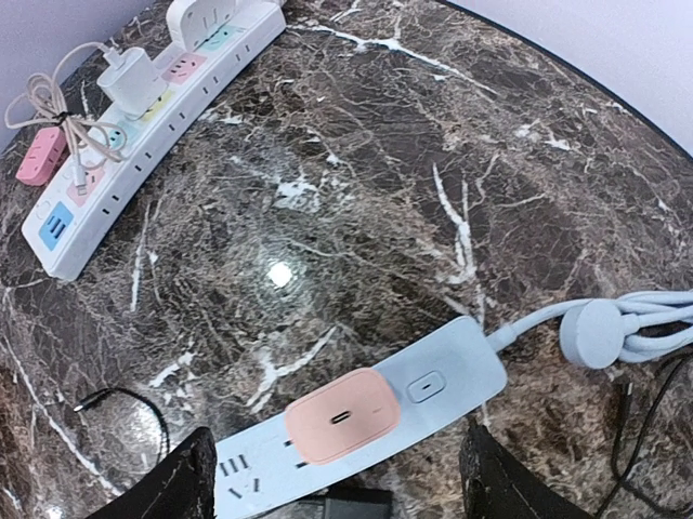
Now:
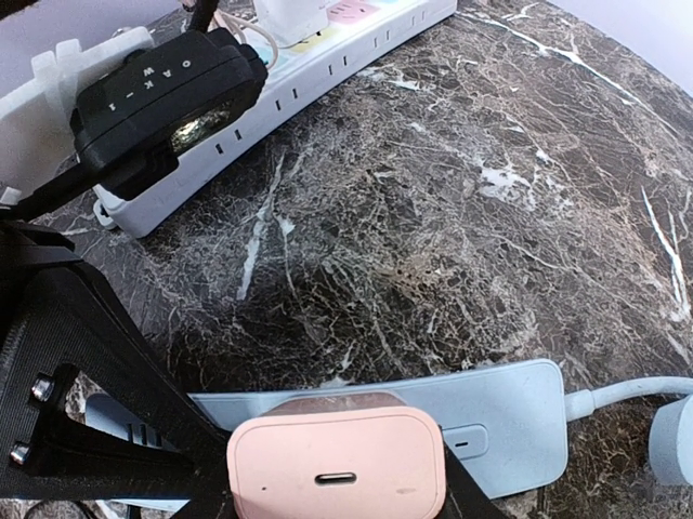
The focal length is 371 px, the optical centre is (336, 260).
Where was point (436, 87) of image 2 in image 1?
[255, 116]
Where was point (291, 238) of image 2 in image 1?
[156, 265]
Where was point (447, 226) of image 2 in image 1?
[249, 238]
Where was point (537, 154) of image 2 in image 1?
[328, 159]
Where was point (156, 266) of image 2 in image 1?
[85, 298]
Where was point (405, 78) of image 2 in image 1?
[232, 114]
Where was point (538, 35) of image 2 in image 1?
[362, 29]
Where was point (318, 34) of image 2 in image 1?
[159, 99]
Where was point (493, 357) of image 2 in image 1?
[279, 329]
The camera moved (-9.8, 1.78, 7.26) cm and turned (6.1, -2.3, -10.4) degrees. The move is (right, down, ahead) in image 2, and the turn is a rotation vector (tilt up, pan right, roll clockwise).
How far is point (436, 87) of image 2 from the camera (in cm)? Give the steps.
Match in image 1: (255, 116)
Lens distortion: too large to triangulate
Depth ≈ 21.2 cm
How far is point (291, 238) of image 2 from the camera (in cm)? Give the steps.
Match in image 1: (156, 265)
Lens distortion: too large to triangulate
Depth ≈ 17.4 cm
